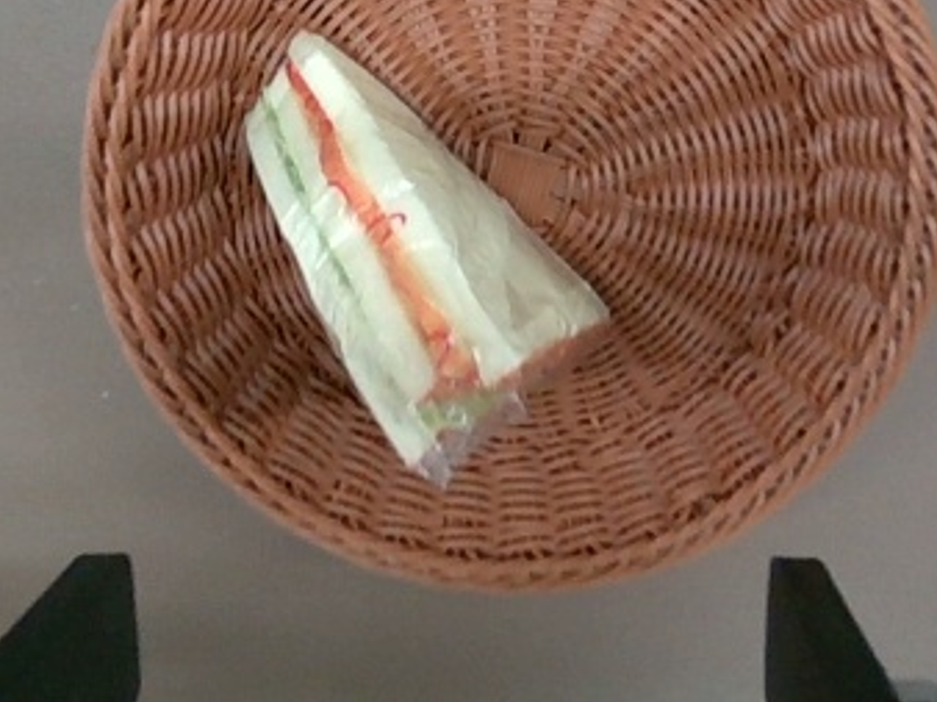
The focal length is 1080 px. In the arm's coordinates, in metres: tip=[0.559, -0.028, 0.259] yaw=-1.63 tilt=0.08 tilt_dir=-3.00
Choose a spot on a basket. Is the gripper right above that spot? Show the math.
Basket: at (633, 4)
Spot straight below the gripper: (486, 274)
Gap right in the picture: about 0.052 m
Gap up in the picture: about 0.075 m
Picture right, in the arm's axes = (cos(yaw), sin(yaw)) = (cos(-1.63), sin(-1.63)) = (-0.059, -0.998)
Picture up, in the arm's axes = (-sin(yaw), cos(yaw)) = (0.998, -0.059)
Move = gap right * picture right + gap up * picture up = 0.052 * (-0.059, -0.998) + 0.075 * (0.998, -0.059) = (0.072, -0.056) m
New position = tip + move = (0.559, -0.028) + (0.072, -0.056) = (0.631, -0.084) m
Length of the move = sqrt(0.072^2 + (-0.056)^2) = 0.091 m
Lined up (within 0.02 m)? 0.091 >= 0.02, so no
